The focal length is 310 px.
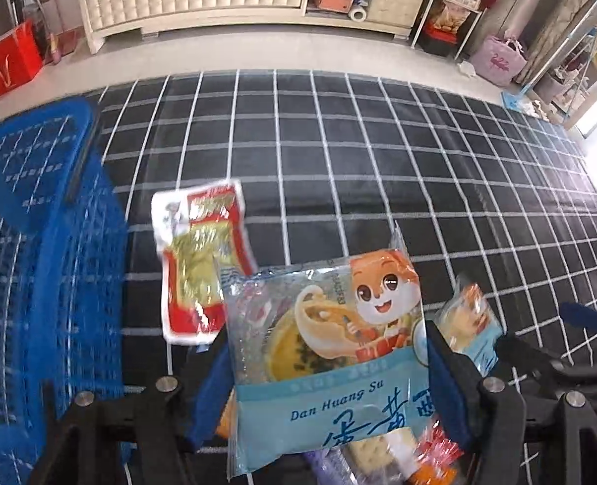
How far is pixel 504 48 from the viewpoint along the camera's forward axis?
3.677 ft

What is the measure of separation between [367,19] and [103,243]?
1.646 meters

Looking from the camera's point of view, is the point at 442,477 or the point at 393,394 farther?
the point at 442,477

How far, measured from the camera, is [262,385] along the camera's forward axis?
93 millimetres

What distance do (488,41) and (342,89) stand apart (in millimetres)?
1556

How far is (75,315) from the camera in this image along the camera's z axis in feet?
0.436

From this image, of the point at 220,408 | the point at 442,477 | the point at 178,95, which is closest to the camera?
the point at 220,408

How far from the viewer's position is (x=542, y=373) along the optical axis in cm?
10.7

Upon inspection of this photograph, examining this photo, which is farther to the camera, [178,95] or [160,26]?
[160,26]

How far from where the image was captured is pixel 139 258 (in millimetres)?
244

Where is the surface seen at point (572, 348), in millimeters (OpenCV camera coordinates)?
(327, 131, 237)

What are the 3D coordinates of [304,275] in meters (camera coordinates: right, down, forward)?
(0.002, 0.011, 0.100)

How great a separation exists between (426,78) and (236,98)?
1262mm

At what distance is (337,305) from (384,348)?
0.022 meters

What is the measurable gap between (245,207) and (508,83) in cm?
188.9

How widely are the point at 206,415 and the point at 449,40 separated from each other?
1.862m

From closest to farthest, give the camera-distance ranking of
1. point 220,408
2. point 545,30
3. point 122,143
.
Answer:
point 220,408 → point 122,143 → point 545,30

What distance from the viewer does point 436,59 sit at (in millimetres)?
1331

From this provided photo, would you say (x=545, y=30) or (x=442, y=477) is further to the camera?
(x=545, y=30)

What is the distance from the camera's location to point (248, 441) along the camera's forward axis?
3.52 inches

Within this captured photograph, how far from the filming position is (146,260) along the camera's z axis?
24.4cm

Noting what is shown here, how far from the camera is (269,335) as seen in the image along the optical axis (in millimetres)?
96

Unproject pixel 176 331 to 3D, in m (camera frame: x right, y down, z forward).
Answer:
(-0.088, 0.063, 0.199)
